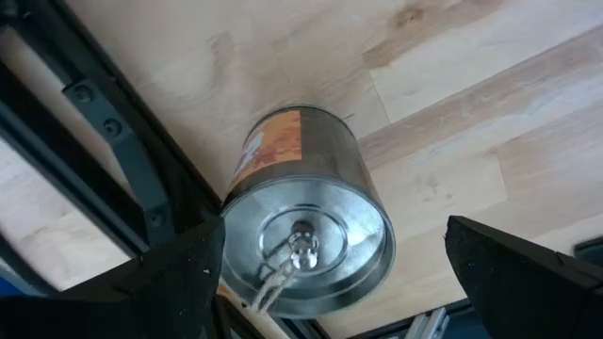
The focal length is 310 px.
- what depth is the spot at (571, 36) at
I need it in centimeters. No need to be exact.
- Roughly 17 centimeters.
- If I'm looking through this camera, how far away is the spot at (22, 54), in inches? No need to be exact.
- Around 7 inches.
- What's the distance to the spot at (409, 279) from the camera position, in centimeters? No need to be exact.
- Looks like 27 centimeters.
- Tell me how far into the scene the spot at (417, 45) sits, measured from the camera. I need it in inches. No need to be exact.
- That's 7 inches.
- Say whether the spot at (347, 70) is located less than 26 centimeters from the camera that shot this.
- Yes.
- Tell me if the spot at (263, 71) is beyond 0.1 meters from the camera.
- Yes.
